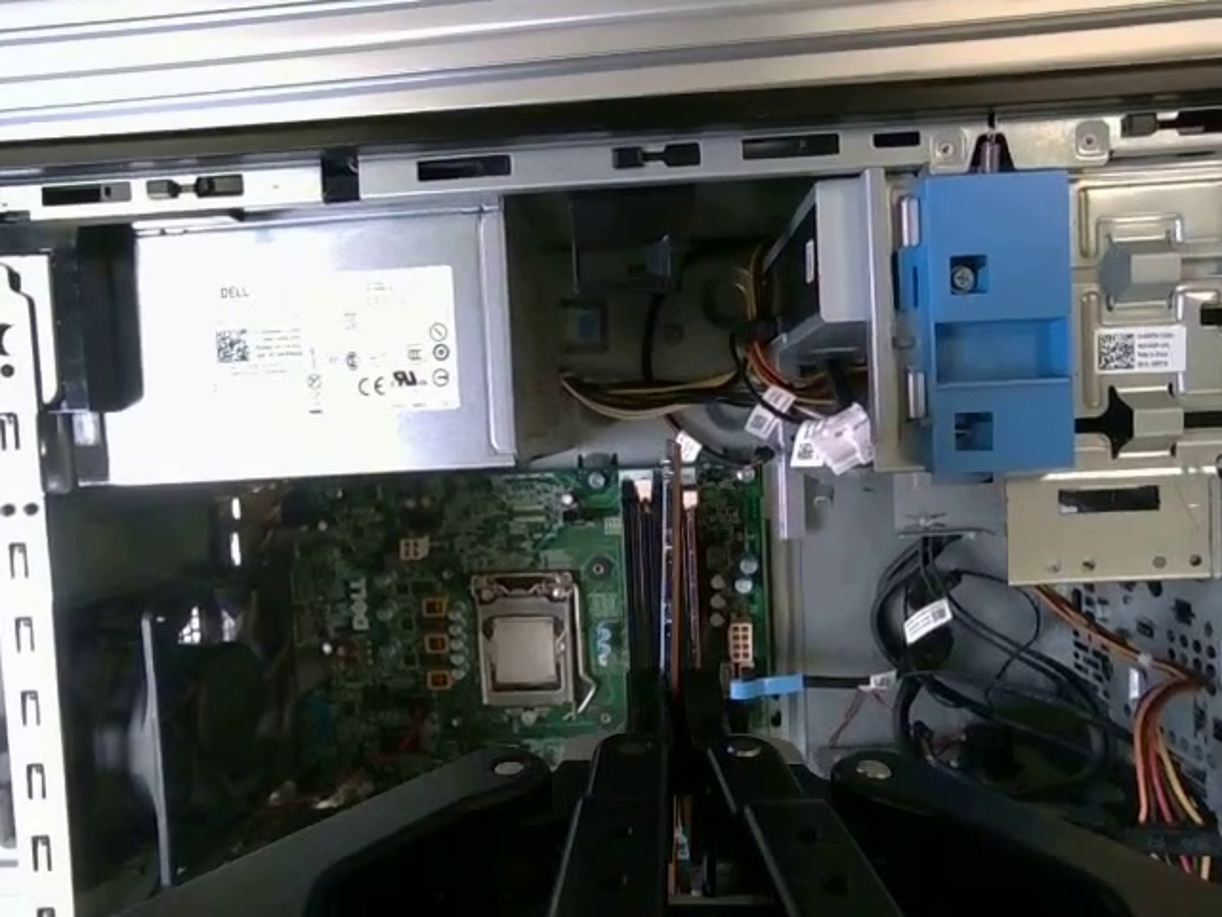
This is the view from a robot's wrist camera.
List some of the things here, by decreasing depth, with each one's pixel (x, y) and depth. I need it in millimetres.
1. green motherboard: [449, 616]; 371 mm
2. black cable bundle: [919, 570]; 368 mm
3. multicolored wire bundle: [753, 371]; 341 mm
4. multicolored wire bundle: [1163, 797]; 236 mm
5. blue SATA connector: [986, 281]; 208 mm

